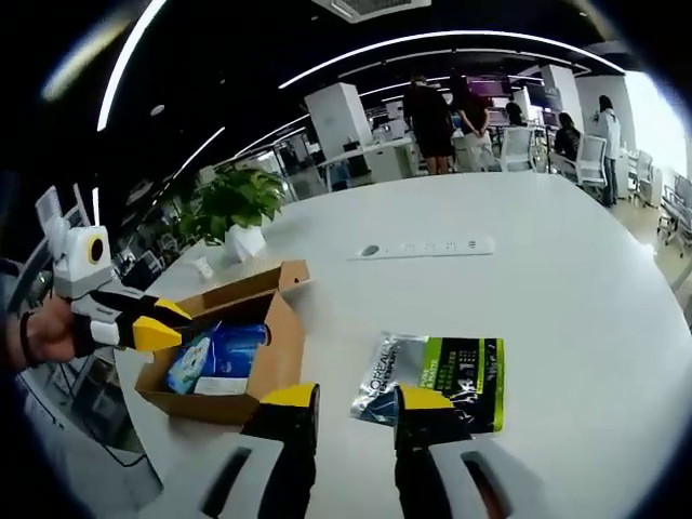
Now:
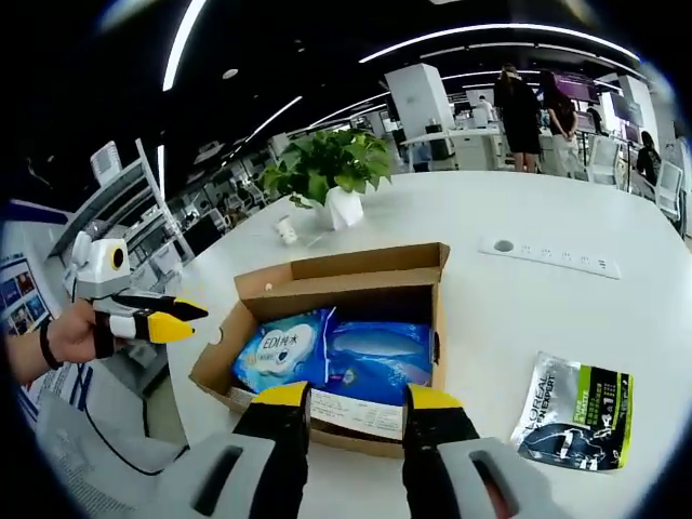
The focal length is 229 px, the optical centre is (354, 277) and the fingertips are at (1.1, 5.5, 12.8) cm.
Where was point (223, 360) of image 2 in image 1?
[157, 374]
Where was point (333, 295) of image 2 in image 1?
[218, 312]
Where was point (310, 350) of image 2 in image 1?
[206, 354]
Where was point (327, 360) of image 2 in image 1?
[215, 358]
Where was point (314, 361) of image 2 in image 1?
[208, 361]
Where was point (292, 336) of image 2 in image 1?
[199, 348]
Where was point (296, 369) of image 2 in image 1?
[200, 369]
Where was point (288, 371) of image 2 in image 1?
[195, 373]
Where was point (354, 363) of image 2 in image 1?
[229, 356]
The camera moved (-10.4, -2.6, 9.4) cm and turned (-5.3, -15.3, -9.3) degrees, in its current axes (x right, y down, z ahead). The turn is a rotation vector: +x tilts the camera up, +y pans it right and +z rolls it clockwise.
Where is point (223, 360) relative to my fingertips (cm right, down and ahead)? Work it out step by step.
Same point in image 1: (157, 374)
Lens distortion: too large to triangulate
Depth ≈ 27.3 cm
Right of the camera ≈ -18.9 cm
Down from the camera ≈ 12.0 cm
From the fingertips = (right, down, depth) − fingertips = (-18.9, 12.0, 27.3) − (1.1, 5.5, 12.8) = (-20.0, 6.5, 14.5) cm
Between the fingers? no
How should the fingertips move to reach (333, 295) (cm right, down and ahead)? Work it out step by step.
Same point in image 1: (218, 312)
Lens distortion: too large to triangulate
Depth ≈ 26.6 cm
Right of the camera = (x − centre x) × depth / focal length = (333 − 354) × 26.6 / 229 = -2.4 cm
Down from the camera = (y − centre y) × depth / focal length = (295 − 277) × 26.6 / 229 = 2.1 cm
From the fingertips = (right, down, depth) − fingertips = (-2.4, 2.1, 26.6) − (1.1, 5.5, 12.8) = (-3.5, -3.4, 13.8) cm
Between the fingers? no
